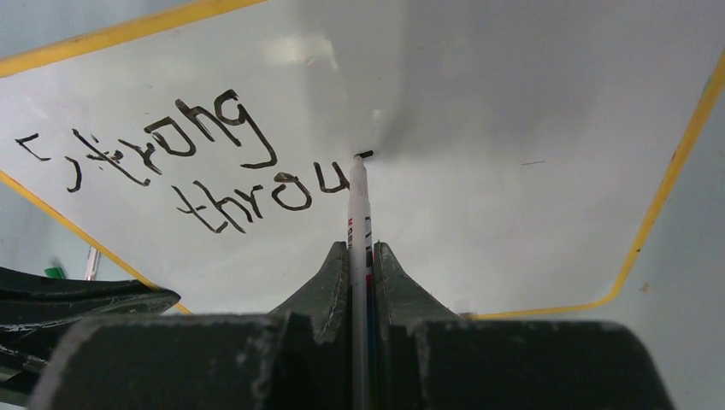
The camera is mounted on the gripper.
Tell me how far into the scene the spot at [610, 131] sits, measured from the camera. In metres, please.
Approx. 0.169 m

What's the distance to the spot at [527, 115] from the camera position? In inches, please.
Approx. 6.5 in

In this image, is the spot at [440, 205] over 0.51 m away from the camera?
No

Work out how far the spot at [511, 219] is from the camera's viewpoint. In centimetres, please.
Approx. 21.7 cm

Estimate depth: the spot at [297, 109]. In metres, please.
Approx. 0.164 m

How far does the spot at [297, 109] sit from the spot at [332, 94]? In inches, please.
Approx. 0.7 in

